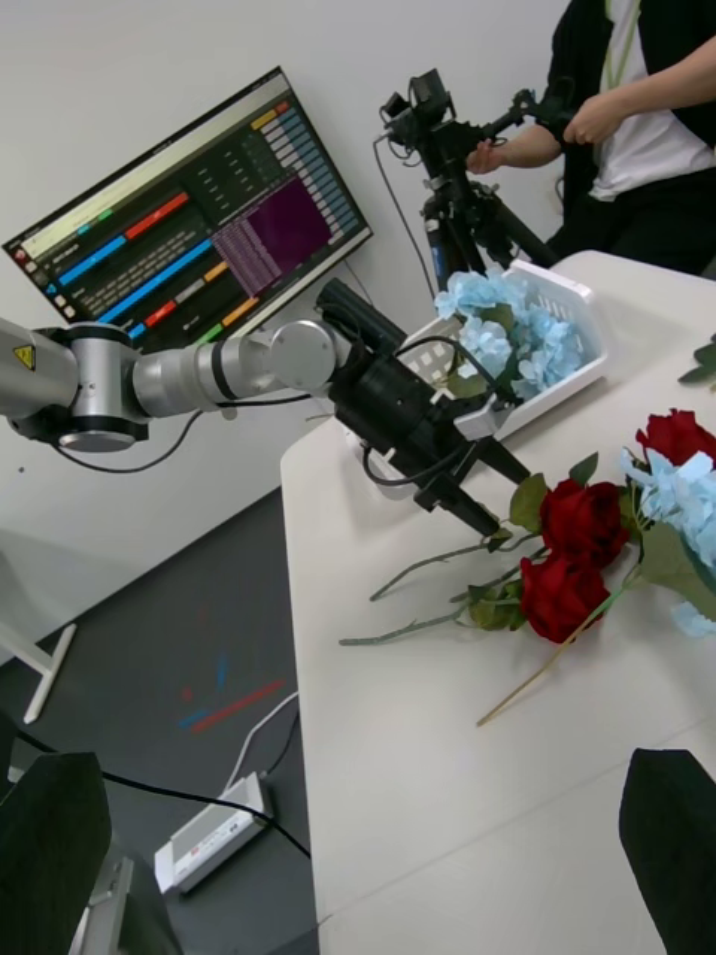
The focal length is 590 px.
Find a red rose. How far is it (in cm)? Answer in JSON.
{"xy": [555, 599], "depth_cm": 49.9}
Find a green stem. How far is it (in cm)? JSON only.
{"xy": [451, 618], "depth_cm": 60.2}
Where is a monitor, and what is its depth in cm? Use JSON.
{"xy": [227, 220], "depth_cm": 198.1}
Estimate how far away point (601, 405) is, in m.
0.742
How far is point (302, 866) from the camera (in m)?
1.352
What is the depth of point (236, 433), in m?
2.697
